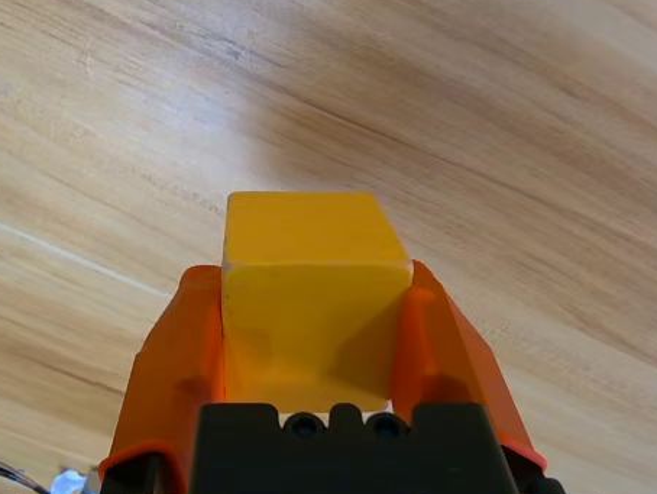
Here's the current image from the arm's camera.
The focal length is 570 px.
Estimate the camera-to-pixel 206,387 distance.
Looks like 10 cm.
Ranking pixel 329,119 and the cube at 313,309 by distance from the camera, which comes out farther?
That's pixel 329,119.
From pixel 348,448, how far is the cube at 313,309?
Estimated: 5 cm.
